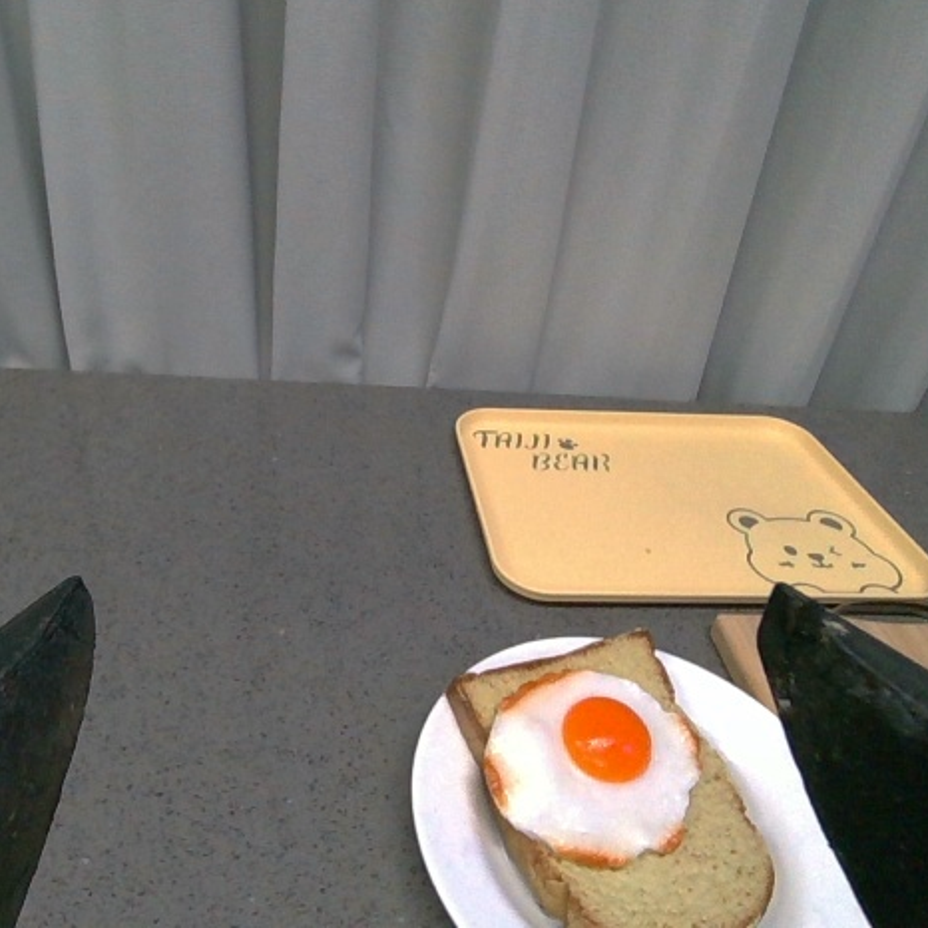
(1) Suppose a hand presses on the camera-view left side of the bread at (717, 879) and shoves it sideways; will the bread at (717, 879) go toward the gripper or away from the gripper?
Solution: away from the gripper
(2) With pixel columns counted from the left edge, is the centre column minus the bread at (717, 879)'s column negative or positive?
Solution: negative
